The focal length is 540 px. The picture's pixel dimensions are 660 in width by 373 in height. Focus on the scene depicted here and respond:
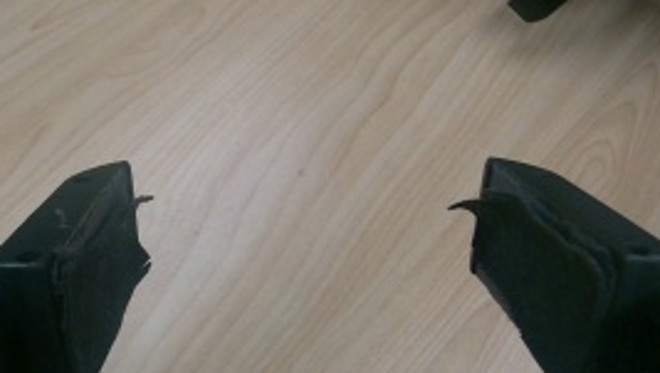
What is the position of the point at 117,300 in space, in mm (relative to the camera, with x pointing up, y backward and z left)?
(-19, -87, 36)

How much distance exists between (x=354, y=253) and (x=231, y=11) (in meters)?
0.18

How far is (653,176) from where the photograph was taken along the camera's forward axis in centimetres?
31.1

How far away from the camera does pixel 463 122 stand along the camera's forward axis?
311mm

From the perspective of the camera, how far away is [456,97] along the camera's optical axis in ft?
1.05

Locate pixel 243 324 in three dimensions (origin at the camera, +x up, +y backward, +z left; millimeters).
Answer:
(-62, -235, 39)

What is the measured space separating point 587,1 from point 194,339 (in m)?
0.34

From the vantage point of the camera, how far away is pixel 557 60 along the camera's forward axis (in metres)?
0.35

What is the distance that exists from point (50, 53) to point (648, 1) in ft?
1.29

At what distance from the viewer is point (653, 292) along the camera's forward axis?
74mm

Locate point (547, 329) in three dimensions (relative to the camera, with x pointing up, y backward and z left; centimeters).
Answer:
(-2.2, -8.6, -3.3)

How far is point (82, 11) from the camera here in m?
0.32

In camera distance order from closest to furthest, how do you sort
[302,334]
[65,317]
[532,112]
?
[65,317] < [302,334] < [532,112]

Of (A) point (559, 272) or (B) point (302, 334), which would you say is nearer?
(A) point (559, 272)

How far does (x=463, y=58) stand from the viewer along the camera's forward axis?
0.34 m

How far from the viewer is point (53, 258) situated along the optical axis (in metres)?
0.07

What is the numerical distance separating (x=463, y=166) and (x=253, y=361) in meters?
0.15

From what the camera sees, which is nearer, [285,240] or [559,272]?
[559,272]

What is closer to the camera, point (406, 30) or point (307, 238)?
point (307, 238)

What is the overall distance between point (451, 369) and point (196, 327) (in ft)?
0.37

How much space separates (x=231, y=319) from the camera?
0.771 ft

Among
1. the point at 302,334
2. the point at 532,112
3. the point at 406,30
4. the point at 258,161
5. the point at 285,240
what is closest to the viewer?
the point at 302,334

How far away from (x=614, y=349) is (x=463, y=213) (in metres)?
0.20
